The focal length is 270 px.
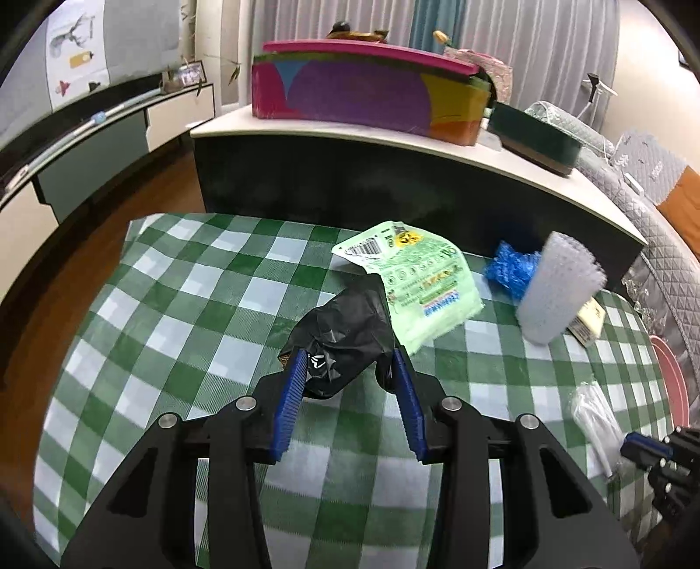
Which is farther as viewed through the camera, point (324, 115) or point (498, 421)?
point (324, 115)

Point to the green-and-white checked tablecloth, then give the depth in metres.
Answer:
[183,306], 0.188 metres

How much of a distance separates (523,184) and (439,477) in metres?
0.248

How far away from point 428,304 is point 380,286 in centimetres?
6.6

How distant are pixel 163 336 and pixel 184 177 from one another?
1216 mm

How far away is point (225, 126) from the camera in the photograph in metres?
0.220

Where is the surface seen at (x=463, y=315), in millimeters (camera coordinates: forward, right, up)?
(206, 93, -25)

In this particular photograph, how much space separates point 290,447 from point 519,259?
9.87 inches

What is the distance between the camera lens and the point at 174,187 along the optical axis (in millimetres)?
960

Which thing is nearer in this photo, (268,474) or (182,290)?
(268,474)

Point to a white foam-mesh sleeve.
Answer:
[556,288]

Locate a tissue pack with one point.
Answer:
(588, 321)

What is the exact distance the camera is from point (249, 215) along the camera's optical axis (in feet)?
0.921

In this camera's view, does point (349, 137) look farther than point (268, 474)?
Yes

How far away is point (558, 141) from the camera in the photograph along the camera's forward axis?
22.1 centimetres

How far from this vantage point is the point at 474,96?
0.188 meters

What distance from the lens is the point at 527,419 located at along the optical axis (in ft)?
0.205

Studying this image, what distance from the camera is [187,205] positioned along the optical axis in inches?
34.53

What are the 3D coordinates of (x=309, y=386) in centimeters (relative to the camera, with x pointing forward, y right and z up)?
(11.4, -1.8, -4.5)

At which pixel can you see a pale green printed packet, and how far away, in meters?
[419,280], 0.194 meters

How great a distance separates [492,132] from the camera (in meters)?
0.282
